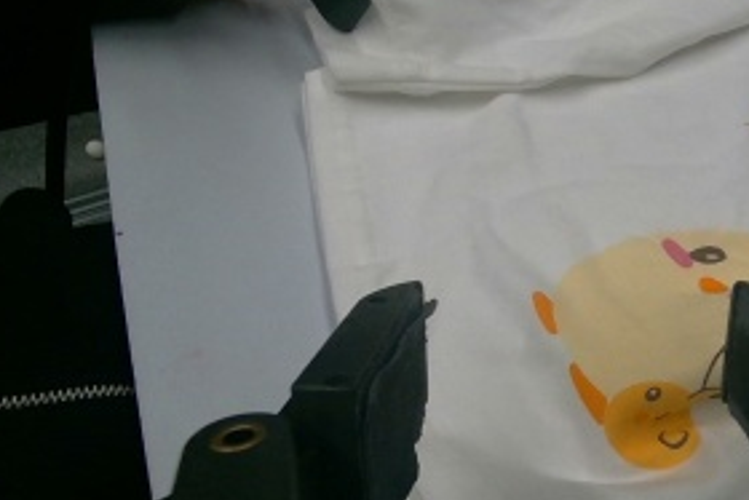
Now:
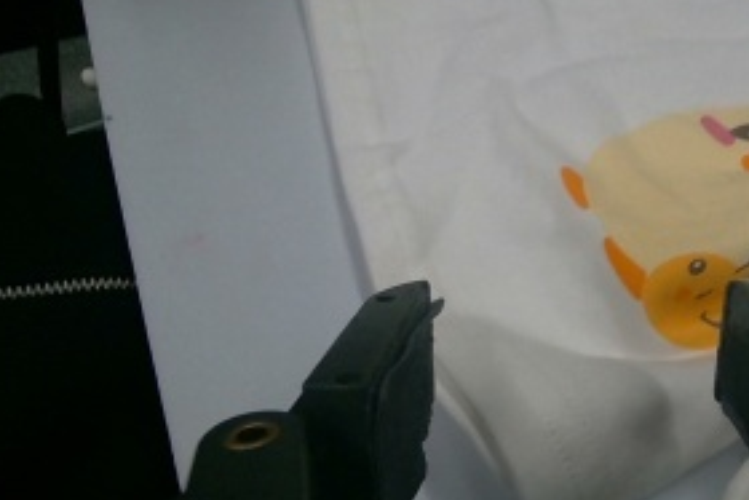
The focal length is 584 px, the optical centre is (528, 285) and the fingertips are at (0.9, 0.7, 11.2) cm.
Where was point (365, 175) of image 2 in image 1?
[354, 294]
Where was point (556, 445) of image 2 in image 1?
out of view
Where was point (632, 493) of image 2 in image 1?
out of view
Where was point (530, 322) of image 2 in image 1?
[501, 445]
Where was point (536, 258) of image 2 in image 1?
[508, 381]
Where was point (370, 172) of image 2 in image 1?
[359, 292]
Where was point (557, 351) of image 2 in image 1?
[524, 475]
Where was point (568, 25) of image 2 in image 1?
[543, 151]
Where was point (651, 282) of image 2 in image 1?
[612, 408]
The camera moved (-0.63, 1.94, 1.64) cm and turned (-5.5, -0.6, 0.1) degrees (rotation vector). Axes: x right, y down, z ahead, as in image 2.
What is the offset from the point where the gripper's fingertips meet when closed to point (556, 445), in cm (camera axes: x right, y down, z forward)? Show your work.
In image 1: out of view, so can't triangulate
Depth: about 12.9 cm
Right of the camera = (x - centre x) * depth / focal length = (556 - 528) * 12.9 / 584 = 0.6 cm
Down from the camera = (y - centre y) * depth / focal length = (445 - 285) * 12.9 / 584 = 3.5 cm
From the fingertips = (right, down, depth) - fingertips = (0.6, 3.5, 12.9) - (0.9, 0.7, 11.2) = (-0.3, 2.8, 1.7) cm
Is that point where the fingertips would close? no
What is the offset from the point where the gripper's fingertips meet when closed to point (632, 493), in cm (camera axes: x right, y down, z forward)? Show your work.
In image 1: out of view, so can't triangulate
Depth: about 12.4 cm
Right of the camera = (x - centre x) * depth / focal length = (632 - 528) * 12.4 / 584 = 2.2 cm
Down from the camera = (y - centre y) * depth / focal length = (493 - 285) * 12.4 / 584 = 4.4 cm
From the fingertips = (right, down, depth) - fingertips = (2.2, 4.4, 12.4) - (0.9, 0.7, 11.2) = (1.3, 3.7, 1.2) cm
Is that point where the fingertips would close? no
